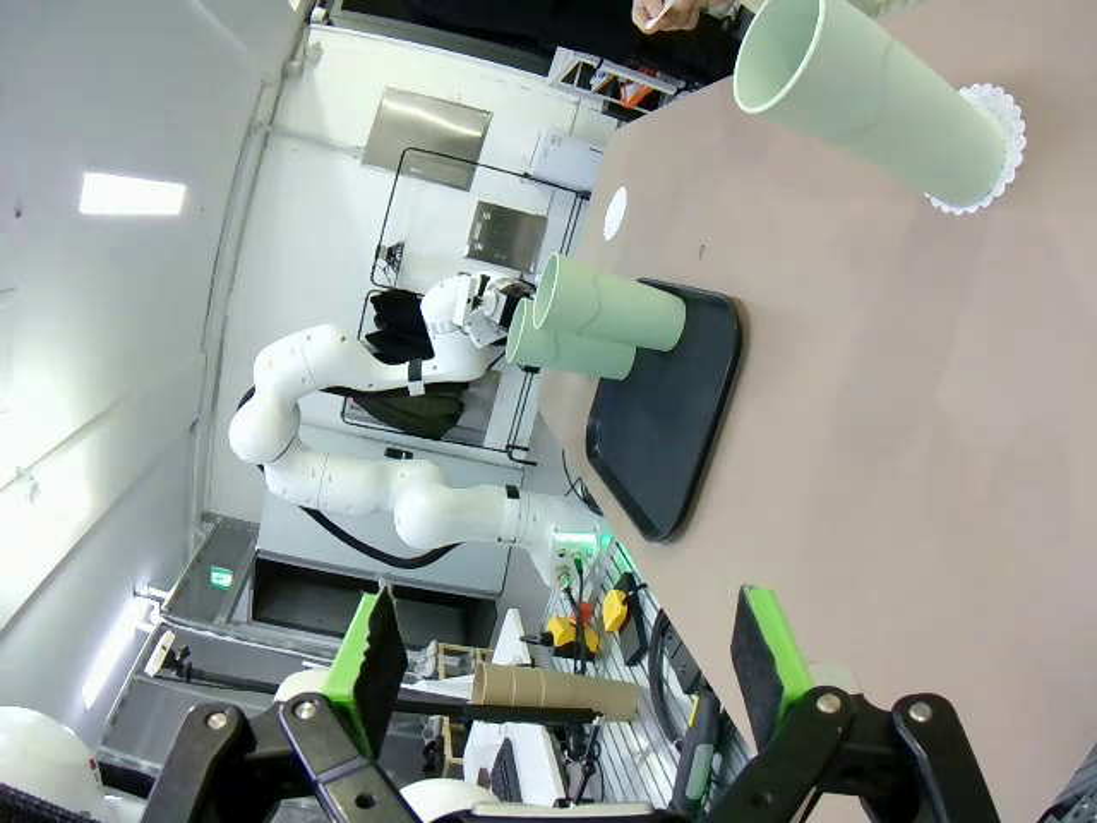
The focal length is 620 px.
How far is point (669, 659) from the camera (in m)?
0.838
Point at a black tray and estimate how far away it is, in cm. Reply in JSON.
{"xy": [653, 424], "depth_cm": 71.0}
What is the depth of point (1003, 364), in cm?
27.8
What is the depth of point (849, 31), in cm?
23.1
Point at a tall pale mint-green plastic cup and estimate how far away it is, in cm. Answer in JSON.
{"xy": [820, 69], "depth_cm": 24.1}
